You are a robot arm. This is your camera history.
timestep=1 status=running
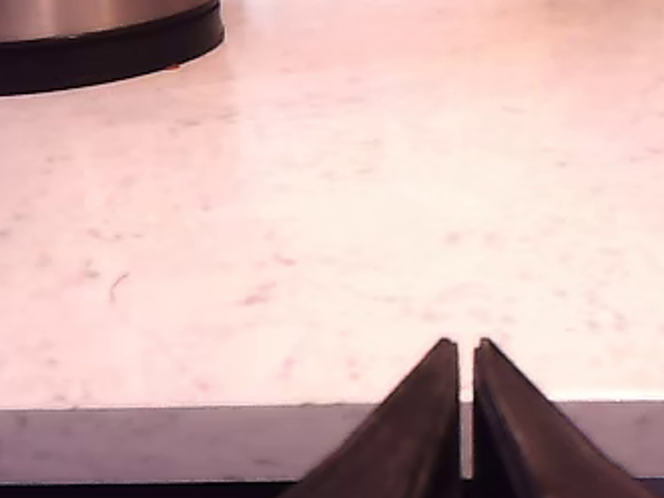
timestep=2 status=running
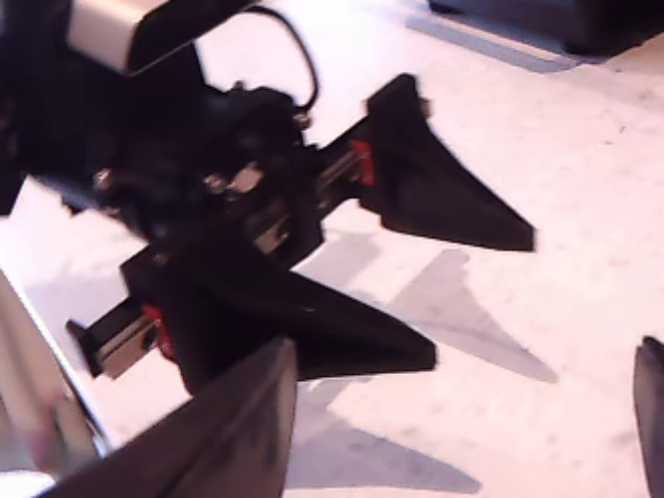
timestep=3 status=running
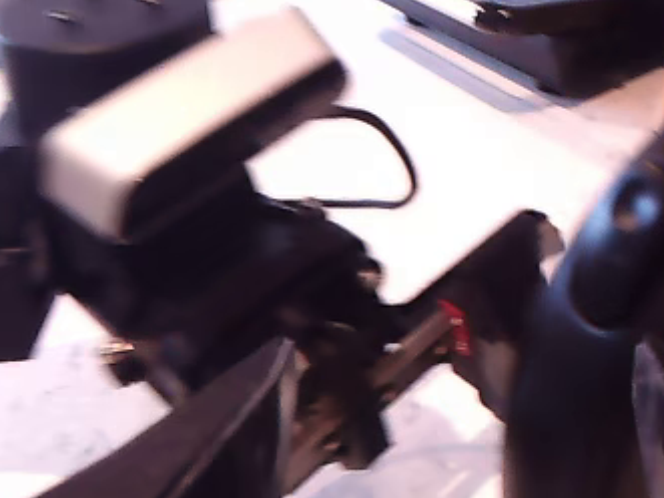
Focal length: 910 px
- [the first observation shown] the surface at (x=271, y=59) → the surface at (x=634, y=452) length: 0.277 m
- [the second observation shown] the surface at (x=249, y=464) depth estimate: 0.112 m
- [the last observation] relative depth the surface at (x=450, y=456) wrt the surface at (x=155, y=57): 0.160 m
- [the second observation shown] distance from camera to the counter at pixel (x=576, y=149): 0.589 m
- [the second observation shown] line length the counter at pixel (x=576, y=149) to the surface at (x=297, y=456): 0.290 m
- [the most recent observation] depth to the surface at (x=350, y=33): 0.790 m
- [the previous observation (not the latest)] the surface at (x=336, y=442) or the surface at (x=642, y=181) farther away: the surface at (x=642, y=181)
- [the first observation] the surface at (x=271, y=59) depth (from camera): 0.406 m
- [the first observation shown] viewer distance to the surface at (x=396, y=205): 0.257 m
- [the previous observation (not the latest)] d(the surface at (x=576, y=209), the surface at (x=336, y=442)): 0.210 m
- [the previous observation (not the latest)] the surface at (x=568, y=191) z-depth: 0.549 m
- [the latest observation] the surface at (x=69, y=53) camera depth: 0.235 m
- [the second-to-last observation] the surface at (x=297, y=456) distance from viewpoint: 0.420 m
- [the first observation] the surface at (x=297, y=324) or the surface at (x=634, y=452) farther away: the surface at (x=297, y=324)
